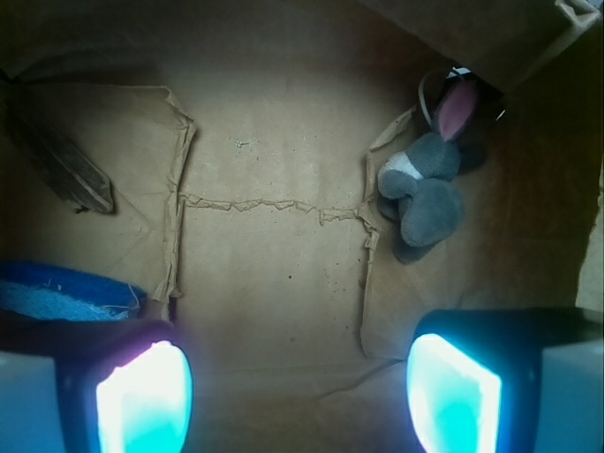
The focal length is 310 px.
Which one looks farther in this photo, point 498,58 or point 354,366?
point 354,366

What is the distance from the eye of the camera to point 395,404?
0.599 ft

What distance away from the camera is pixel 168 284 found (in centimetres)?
16.5

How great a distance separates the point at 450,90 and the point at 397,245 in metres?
0.08

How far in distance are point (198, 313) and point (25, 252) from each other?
0.314 feet

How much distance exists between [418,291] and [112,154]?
0.608 ft

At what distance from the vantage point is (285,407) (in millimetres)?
177

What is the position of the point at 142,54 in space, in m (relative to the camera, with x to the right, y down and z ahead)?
(-0.075, -0.092, 0.155)

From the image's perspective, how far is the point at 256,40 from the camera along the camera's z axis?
0.498 ft

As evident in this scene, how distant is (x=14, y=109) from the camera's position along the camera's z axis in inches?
5.86

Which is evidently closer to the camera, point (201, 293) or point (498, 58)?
point (498, 58)

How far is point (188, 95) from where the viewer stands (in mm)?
167

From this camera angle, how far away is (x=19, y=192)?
0.15 m

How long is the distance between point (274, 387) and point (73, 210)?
0.478ft

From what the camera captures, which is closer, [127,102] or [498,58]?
[498,58]

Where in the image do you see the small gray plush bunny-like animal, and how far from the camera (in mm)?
(425,194), 132 mm

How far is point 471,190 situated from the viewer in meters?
0.16

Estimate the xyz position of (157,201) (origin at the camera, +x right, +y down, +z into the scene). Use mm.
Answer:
(-69, -16, 165)
